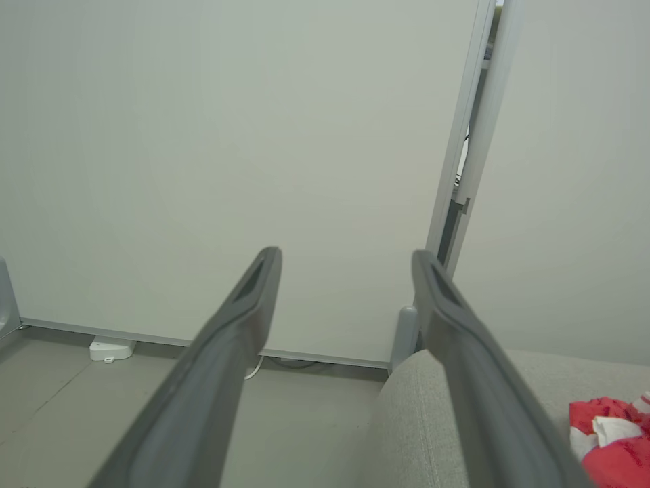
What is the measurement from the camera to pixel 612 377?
38.1cm

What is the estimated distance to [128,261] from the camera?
75.3cm

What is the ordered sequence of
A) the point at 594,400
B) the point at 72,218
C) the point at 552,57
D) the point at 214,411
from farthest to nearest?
1. the point at 72,218
2. the point at 552,57
3. the point at 594,400
4. the point at 214,411

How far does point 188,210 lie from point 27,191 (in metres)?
0.347

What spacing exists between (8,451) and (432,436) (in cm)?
75.9

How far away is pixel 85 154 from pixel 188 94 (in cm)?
25.0

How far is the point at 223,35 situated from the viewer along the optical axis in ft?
1.896

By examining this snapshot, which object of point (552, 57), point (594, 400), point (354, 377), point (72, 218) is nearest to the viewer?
point (594, 400)

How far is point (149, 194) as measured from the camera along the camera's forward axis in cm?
69.3

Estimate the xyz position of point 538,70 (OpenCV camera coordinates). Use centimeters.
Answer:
(37.5, -30.7, 54.4)

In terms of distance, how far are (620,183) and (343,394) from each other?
0.746m

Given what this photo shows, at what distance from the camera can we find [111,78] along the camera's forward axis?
2.036 ft

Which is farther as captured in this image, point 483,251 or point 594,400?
point 483,251

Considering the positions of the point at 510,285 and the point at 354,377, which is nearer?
the point at 510,285

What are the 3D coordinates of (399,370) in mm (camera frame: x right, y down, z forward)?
(105, 177, 459)

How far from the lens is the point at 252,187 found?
2.197ft

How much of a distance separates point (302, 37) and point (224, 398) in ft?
2.070

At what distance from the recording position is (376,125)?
607 millimetres

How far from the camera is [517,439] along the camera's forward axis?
52 millimetres

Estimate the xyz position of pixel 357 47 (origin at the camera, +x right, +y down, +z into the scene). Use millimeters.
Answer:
(57, -341, 565)

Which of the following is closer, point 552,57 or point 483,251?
point 552,57

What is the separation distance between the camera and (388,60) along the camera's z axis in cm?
56.7

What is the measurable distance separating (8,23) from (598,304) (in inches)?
51.70
